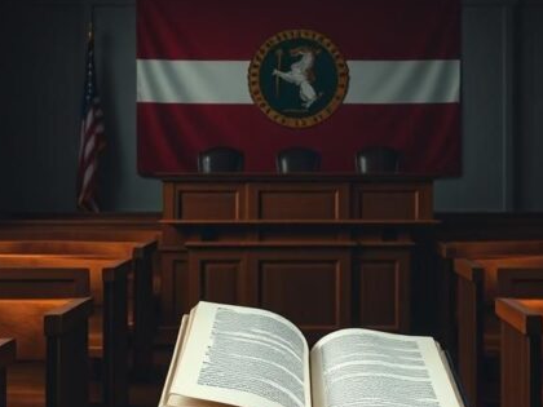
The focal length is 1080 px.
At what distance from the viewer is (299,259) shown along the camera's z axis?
6264mm

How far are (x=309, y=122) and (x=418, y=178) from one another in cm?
368

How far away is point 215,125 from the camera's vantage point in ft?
32.8

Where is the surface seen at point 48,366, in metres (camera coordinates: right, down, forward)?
(-0.58, 0.43, 2.83)

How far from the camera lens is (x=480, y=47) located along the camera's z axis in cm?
1012

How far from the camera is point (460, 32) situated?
33.0 ft

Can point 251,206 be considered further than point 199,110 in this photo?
No

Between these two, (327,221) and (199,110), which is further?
(199,110)

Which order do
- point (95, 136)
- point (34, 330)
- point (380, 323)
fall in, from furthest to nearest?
1. point (95, 136)
2. point (380, 323)
3. point (34, 330)

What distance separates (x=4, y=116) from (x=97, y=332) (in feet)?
20.4

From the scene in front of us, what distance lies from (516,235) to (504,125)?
366 cm

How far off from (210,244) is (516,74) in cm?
498

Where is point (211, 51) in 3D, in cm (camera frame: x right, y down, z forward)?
(-55, -140, 1002)

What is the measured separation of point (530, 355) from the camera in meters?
2.70

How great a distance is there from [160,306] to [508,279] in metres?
3.16

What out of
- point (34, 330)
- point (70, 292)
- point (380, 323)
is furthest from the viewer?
point (380, 323)

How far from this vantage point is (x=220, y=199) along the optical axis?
6.39 meters

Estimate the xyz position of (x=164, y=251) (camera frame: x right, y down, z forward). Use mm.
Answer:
(-626, 281, 6369)

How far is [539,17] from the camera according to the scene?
401 inches

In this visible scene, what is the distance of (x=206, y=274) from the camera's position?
20.4 feet

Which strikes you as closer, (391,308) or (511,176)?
(391,308)

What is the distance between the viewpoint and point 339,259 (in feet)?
20.5

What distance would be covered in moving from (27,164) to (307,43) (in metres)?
2.85
